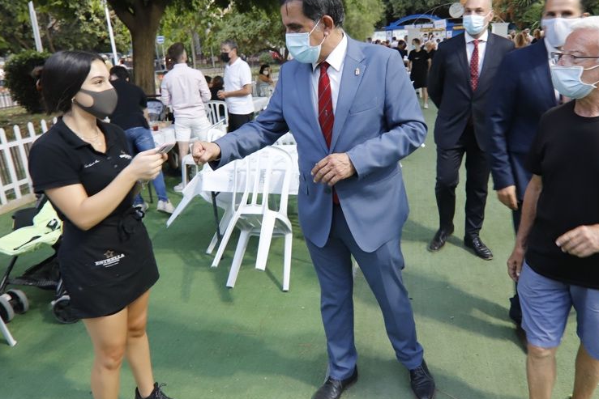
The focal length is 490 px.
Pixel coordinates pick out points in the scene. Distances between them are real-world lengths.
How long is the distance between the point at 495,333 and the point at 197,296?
7.16 ft

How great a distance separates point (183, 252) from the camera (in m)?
4.74

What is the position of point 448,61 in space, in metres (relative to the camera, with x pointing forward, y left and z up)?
(3.81, -1.20, 1.11)

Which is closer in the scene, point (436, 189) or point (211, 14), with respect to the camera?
point (436, 189)

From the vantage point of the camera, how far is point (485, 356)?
2885mm

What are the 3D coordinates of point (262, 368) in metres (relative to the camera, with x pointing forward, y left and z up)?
(2.97, 0.21, -0.99)

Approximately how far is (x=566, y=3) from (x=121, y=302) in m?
2.53

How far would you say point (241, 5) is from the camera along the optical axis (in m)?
10.0

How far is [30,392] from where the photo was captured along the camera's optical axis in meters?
2.99

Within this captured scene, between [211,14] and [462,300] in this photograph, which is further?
[211,14]

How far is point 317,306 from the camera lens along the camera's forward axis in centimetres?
360

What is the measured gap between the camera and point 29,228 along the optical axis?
3.73m

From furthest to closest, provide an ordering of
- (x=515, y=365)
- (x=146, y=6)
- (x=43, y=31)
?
1. (x=43, y=31)
2. (x=146, y=6)
3. (x=515, y=365)

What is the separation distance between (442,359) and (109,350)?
1.82m

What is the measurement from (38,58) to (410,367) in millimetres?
15949

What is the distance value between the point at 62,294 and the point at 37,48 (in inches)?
728

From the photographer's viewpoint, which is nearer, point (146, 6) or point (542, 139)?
point (542, 139)

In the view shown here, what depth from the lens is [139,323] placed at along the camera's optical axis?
7.69ft

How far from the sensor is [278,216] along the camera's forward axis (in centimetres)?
394

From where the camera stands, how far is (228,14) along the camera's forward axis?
580 inches

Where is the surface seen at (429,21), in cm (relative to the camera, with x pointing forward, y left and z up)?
(3827, -1062, 1448)

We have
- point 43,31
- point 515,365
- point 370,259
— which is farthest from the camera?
point 43,31

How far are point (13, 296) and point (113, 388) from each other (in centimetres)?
202
